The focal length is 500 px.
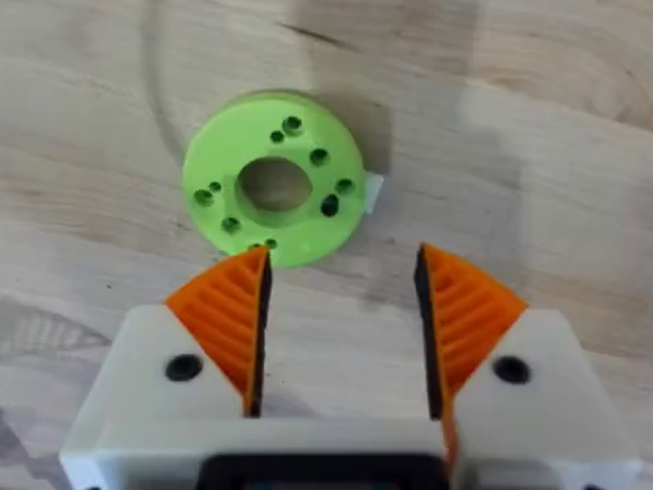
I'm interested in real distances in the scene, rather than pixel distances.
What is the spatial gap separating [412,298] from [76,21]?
0.222 m

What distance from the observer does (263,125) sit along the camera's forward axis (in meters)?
0.224

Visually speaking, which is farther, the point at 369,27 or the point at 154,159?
the point at 154,159

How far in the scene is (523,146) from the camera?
9.76 inches

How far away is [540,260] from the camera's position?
0.925ft

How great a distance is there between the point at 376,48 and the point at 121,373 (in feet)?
0.579

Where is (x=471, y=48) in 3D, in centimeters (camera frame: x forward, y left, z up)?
(22.5, -6.6, 9.0)

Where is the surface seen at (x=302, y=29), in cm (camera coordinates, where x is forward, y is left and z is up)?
(22.3, 1.1, 9.7)

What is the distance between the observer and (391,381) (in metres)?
0.332

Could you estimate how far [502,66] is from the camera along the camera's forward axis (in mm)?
229

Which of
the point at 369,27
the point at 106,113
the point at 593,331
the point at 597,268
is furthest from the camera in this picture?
the point at 593,331

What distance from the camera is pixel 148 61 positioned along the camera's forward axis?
23.1 cm

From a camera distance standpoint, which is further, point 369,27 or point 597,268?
point 597,268

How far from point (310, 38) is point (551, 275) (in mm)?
188

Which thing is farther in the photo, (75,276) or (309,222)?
(75,276)

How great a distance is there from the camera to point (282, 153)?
0.231 m

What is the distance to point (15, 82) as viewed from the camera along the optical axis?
236 millimetres

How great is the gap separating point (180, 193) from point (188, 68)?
6.5 cm

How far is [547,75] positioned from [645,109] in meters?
0.054

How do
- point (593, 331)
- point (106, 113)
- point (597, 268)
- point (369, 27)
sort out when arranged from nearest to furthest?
point (369, 27) → point (106, 113) → point (597, 268) → point (593, 331)

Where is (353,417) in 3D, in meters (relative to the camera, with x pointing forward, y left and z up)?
(0.348, -0.019, -0.120)

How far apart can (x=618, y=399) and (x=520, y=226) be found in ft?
0.535

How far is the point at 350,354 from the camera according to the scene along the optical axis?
0.320 meters
